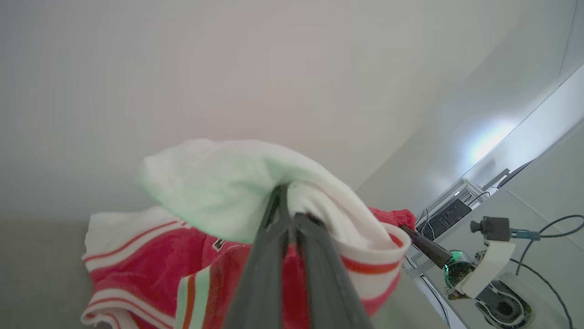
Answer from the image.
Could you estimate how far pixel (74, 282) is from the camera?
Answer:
About 17.4 centimetres
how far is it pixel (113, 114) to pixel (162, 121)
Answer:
About 5.4 centimetres
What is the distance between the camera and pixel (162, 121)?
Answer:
About 30.0 centimetres
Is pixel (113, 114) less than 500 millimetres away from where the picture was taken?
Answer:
Yes
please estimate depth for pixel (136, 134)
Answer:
About 29.5 centimetres
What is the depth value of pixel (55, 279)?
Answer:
About 16.6 centimetres
